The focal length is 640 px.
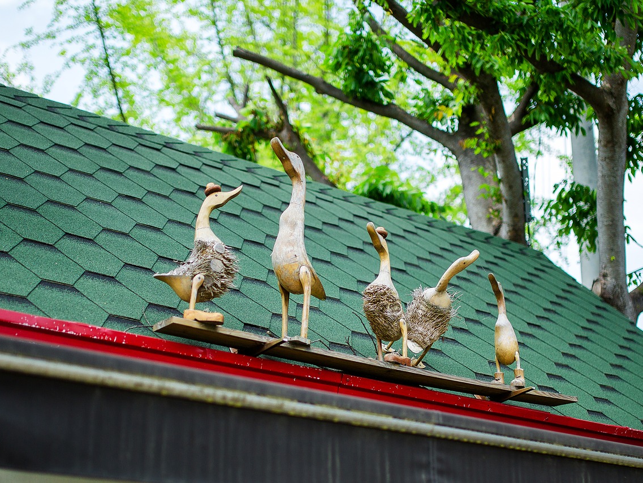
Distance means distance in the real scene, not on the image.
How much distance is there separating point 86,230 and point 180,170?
142cm

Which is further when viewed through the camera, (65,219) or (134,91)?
(134,91)

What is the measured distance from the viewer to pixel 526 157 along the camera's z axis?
7404mm

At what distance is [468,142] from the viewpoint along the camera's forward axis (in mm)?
7288

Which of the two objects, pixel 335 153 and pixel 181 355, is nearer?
pixel 181 355

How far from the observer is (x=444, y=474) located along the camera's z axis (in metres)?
1.84

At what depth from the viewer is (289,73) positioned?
8730 mm

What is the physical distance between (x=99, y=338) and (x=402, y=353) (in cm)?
142

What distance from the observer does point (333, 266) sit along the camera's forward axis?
397 centimetres

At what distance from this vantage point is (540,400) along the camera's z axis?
10.7 ft

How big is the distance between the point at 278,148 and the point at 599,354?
309 centimetres

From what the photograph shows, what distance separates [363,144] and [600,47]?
1240 cm

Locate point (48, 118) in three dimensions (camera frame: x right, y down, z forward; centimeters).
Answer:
(-173, -78, 406)

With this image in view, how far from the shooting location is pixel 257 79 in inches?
656

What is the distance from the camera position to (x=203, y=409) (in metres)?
1.60

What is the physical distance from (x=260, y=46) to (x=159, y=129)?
3.46 m

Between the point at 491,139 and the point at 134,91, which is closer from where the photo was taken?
the point at 491,139

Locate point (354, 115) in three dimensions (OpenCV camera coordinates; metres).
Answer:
(0.88, -3.37, 17.12)

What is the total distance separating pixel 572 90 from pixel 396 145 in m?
12.5

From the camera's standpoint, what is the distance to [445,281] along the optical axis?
306 centimetres

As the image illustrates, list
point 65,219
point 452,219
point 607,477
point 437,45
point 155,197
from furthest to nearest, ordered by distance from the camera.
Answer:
1. point 452,219
2. point 437,45
3. point 155,197
4. point 65,219
5. point 607,477

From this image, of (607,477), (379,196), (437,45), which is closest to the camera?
(607,477)

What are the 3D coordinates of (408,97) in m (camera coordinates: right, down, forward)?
(1.93, -3.19, 14.08)
